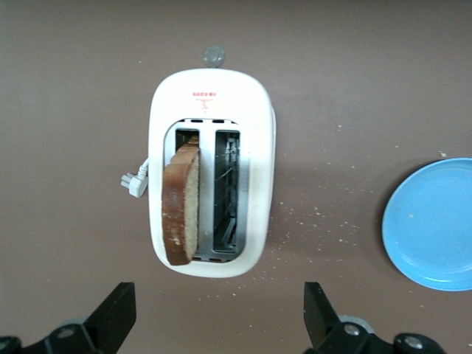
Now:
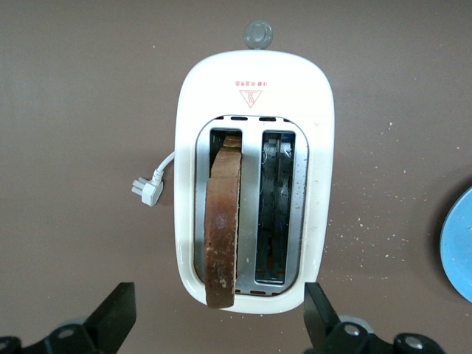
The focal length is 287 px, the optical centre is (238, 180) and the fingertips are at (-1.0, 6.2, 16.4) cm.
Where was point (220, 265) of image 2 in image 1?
[173, 227]
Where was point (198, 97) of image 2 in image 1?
[165, 105]
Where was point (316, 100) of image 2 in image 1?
[254, 106]
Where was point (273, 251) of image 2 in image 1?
[231, 229]
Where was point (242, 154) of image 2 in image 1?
[199, 149]
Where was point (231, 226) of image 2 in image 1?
[181, 198]
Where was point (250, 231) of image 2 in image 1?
[207, 210]
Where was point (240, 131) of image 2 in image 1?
[198, 131]
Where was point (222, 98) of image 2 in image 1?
[183, 105]
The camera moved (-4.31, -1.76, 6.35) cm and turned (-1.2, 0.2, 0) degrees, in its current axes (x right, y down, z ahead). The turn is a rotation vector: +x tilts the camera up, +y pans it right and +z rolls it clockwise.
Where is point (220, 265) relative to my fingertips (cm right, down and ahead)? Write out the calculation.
Match in image 1: (173, 227)
Lens distortion: small
Without the rotation = (173, 227) rotated by (1.2, -0.2, 0) degrees = (172, 221)
Parallax in x = 172 - 220 = -48 px
Pixels from centre = 172 - 238 = -66 px
Depth = (focal length × move right - pixels from centre × move ahead) / parallax = (287 × (-4.31) - (-66) × 6.35) / (-48) = (-1236.97 - (-419.1)) / (-48) = -817.87 / (-48) = 17.0 cm
Right of the camera = (x - centre x) × depth / focal length = (220 - 238) × 17.0 / 287 = -1.1 cm
Down from the camera = (y - centre y) × depth / focal length = (265 - 180) × 17.0 / 287 = 5.0 cm
Offset = (right, down, depth) - fingertips = (-1.1, 5.0, 17.0) - (-1.0, 6.2, 16.4) = (-0.1, -1.2, 0.6) cm
Between the fingers? maybe
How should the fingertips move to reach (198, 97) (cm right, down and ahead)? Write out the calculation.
Match in image 1: (165, 105)
Lens distortion: small
Without the rotation = (165, 105) rotated by (1.2, -0.2, 0) degrees = (164, 98)
Parallax in x = 164 - 198 = -34 px
Pixels from centre = 164 - 238 = -74 px
Depth = (focal length × move right - pixels from centre × move ahead) / parallax = (287 × (-4.31) - (-74) × 6.35) / (-34) = (-1236.97 - (-469.9)) / (-34) = -767.07 / (-34) = 22.6 cm
Right of the camera = (x - centre x) × depth / focal length = (198 - 238) × 22.6 / 287 = -3.1 cm
Down from the camera = (y - centre y) × depth / focal length = (97 - 180) × 22.6 / 287 = -6.5 cm
Offset = (right, down, depth) - fingertips = (-3.1, -6.5, 22.6) - (-1.0, 6.2, 16.4) = (-2.1, -12.7, 6.2) cm
Between the fingers? no
